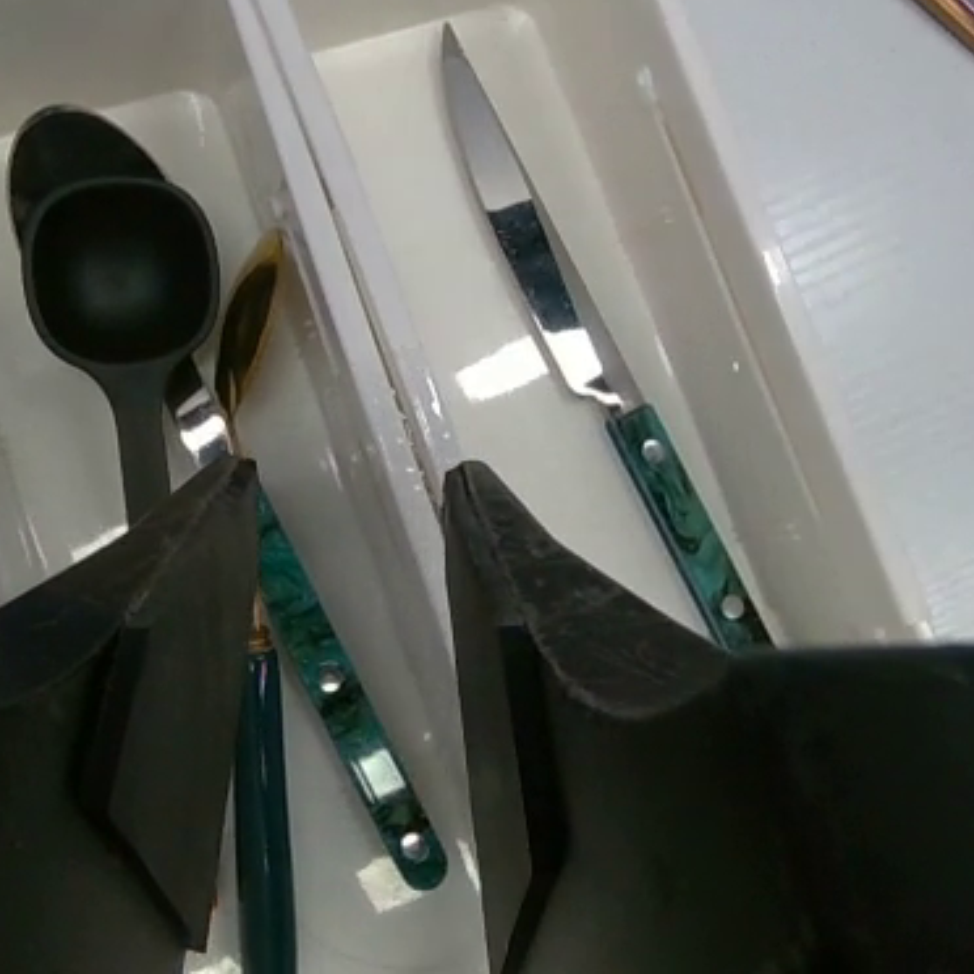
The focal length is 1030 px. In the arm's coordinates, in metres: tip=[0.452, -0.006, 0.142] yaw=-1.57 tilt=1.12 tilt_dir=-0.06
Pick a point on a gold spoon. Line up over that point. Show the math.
Gold spoon: pixel (247, 307)
Spot straight below the gripper: (310, 527)
Error right in the image ~ -0.017 m
Error up in the image ~ 0.050 m
Image right, in the arm's axes = (cos(yaw), sin(yaw)) = (cos(-1.57), sin(-1.57)) = (0.001, -1.000)
Image up, in the arm's axes = (-sin(yaw), cos(yaw)) = (1.000, 0.001)
Move = error right * image right + error up * image up = -0.017 * (0.001, -1.000) + 0.050 * (1.000, 0.001) = (0.050, 0.017) m
New position = tip + move = (0.452, -0.006) + (0.050, 0.017) = (0.502, 0.011) m
Length of the move = sqrt(0.050**2 + 0.017**2) = 0.053 m
Already lined up (within 0.02 m)? 0.053 >= 0.02, so no
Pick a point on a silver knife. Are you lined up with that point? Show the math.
Silver knife: pixel (553, 307)
Spot straight below the gripper: (310, 527)
Error right in the image ~ 0.065 m
Error up in the image ~ 0.059 m
Image right, in the arm's axes = (cos(yaw), sin(yaw)) = (cos(-1.57), sin(-1.57)) = (0.001, -1.000)
Image up, in the arm's axes = (-sin(yaw), cos(yaw)) = (1.000, 0.001)
Move = error right * image right + error up * image up = 0.065 * (0.001, -1.000) + 0.059 * (1.000, 0.001) = (0.059, -0.065) m
New position = tip + move = (0.452, -0.006) + (0.059, -0.065) = (0.511, -0.071) m
Length of the move = sqrt(0.059**2 + (-0.065)**2) = 0.088 m
Lined up (within 0.02 m)? 0.088 >= 0.02, so no
